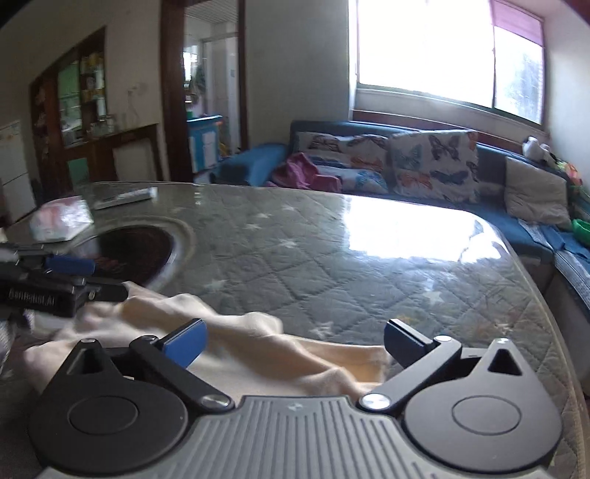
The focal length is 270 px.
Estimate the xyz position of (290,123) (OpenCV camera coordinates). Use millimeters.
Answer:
(-28, -932, 1769)

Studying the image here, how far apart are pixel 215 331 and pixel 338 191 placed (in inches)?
49.34

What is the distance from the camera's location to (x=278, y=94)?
1744 mm

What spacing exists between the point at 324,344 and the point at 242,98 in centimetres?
209.2

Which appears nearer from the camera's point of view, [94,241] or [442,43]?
[94,241]

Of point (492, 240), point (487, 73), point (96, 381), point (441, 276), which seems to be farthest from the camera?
point (487, 73)

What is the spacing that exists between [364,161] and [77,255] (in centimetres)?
159.2

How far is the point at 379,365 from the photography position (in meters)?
0.188

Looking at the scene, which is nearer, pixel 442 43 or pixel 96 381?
pixel 96 381

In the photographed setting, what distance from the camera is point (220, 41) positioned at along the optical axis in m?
3.050

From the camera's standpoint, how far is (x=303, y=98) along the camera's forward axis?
172.4 cm

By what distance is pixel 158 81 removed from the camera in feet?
6.053

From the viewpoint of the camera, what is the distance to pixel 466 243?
365 mm

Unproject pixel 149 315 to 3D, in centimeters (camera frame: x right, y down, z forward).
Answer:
(-12.8, 5.2, 21.4)

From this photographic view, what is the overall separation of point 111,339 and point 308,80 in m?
1.986

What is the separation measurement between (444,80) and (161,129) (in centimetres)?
266.1

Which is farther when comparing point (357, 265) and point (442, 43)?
point (442, 43)

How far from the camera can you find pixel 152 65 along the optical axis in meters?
1.763

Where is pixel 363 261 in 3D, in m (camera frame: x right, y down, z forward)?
(0.084, 0.006, 0.328)

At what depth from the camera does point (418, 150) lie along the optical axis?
1.494m

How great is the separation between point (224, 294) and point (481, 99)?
9.492 ft

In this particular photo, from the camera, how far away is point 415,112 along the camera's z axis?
2036mm

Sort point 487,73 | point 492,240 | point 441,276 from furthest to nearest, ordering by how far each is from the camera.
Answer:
point 487,73
point 492,240
point 441,276
